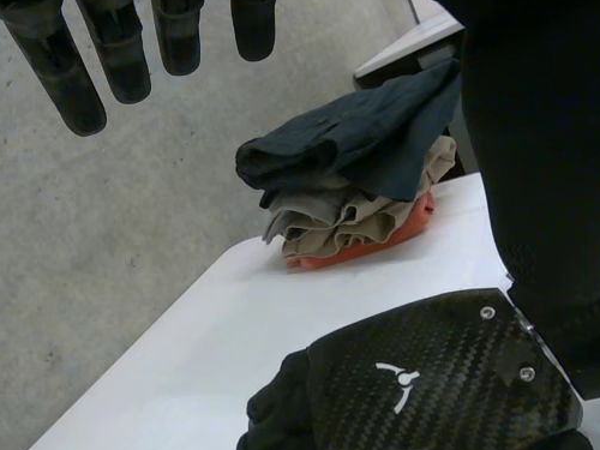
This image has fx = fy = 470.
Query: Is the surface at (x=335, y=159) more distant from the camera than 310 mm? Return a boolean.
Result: True
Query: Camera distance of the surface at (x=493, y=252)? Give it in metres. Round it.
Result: The surface at (x=493, y=252) sits about 0.51 m away.
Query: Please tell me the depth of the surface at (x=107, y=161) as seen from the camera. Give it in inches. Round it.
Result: It's 31 in away.
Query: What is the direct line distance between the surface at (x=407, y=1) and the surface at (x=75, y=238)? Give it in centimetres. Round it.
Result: Roughly 227 cm in a straight line.
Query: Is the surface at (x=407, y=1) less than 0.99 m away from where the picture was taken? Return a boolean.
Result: False
